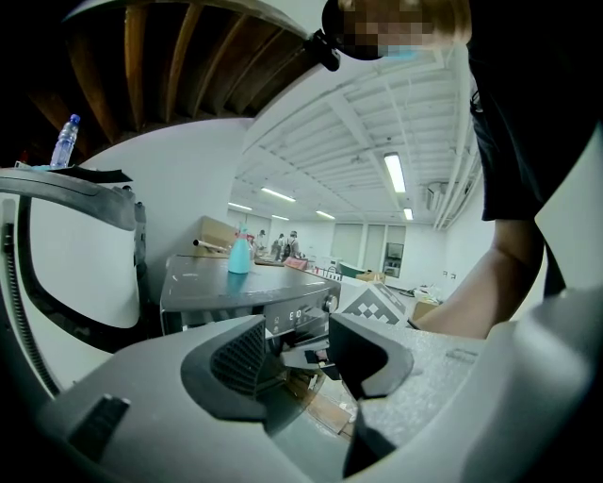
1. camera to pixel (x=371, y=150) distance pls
Pixel (x=371, y=150) is at a depth of 1.683 m.
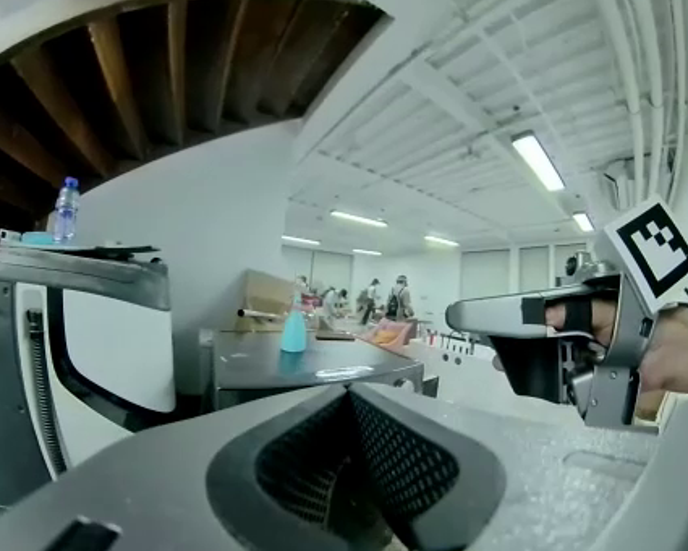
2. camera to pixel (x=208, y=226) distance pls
Pixel (x=208, y=226) is at a depth of 1.680 m.
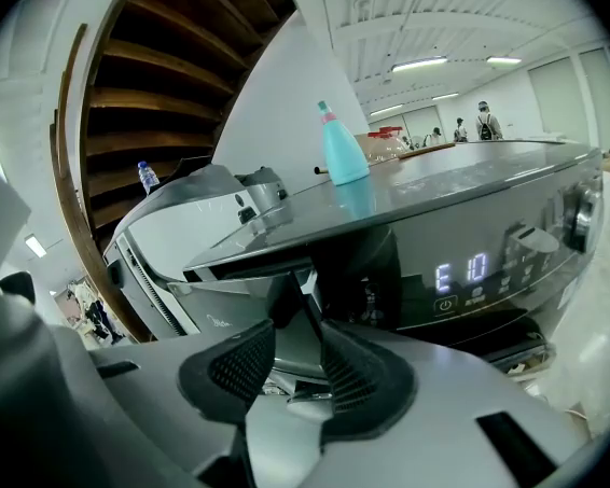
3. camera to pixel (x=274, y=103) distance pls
Pixel (x=274, y=103) is at a depth of 1.196 m.
